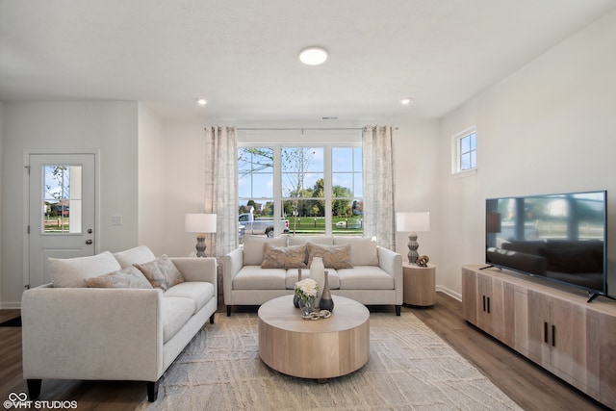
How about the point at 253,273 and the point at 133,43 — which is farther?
the point at 253,273

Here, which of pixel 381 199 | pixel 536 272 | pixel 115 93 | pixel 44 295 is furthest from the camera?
pixel 381 199

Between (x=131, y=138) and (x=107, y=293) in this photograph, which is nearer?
(x=107, y=293)

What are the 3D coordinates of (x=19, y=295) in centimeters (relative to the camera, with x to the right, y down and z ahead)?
(-369, 115, 372)

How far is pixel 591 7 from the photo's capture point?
2.02 meters

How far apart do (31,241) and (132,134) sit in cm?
188

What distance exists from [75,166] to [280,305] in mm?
3295

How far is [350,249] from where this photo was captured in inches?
156

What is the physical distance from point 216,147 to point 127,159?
1168 mm

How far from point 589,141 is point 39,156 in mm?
5805

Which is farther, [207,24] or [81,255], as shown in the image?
[81,255]

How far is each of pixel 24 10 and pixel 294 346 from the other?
3.00 m

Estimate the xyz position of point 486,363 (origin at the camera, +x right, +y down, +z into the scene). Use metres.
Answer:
(1.42, 1.26, 2.32)

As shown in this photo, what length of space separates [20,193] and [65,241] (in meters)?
0.84

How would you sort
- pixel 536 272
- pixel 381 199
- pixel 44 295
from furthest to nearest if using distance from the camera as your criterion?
pixel 381 199
pixel 536 272
pixel 44 295

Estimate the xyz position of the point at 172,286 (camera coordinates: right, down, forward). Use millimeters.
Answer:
(-1351, 808, 2902)

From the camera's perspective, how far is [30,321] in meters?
1.87

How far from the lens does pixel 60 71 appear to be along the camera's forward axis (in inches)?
115

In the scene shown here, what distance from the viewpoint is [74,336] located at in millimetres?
1865

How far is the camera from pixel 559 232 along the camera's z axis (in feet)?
7.27

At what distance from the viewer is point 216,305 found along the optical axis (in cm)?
318

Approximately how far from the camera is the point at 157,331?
188 centimetres

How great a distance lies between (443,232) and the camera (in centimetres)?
448
